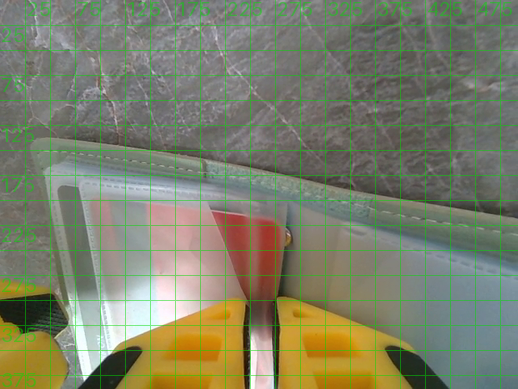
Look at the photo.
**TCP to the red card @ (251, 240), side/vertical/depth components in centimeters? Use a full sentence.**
In gripper coordinates, the offset from the fingertips to the red card @ (251, 240) is 0.3 cm to the left, 2.6 cm up and 0.1 cm back.

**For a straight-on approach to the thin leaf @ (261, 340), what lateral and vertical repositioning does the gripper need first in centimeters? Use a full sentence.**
The sideways and vertical offset from the gripper's axis to the thin leaf @ (261, 340) is 0.1 cm to the left and 0.7 cm down.

